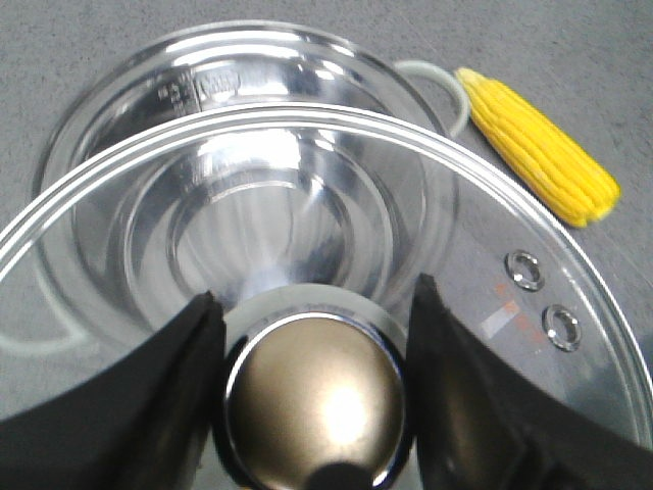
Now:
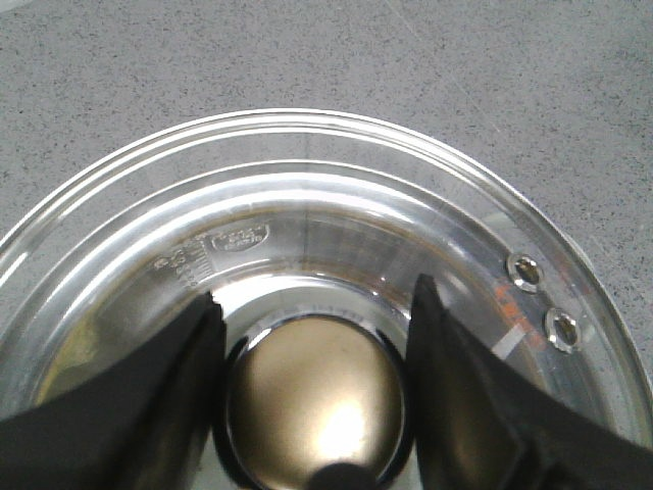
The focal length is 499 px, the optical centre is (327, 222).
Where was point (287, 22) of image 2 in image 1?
out of view
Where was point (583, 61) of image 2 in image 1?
out of view
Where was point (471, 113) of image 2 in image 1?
[412, 37]
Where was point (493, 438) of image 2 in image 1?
on the gripper
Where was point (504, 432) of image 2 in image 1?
on the gripper
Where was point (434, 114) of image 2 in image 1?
[381, 38]
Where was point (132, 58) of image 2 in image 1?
out of view
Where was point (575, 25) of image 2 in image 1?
out of view
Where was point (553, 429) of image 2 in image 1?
on the gripper
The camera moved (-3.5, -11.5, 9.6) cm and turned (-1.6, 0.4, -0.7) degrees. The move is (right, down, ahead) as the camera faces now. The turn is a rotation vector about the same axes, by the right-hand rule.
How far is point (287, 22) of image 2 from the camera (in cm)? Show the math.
Match in image 1: out of view, so can't triangulate
Depth by eye ≈ 46.5 cm
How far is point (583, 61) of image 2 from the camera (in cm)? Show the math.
Match in image 1: out of view, so can't triangulate
Depth by eye ≈ 46.8 cm
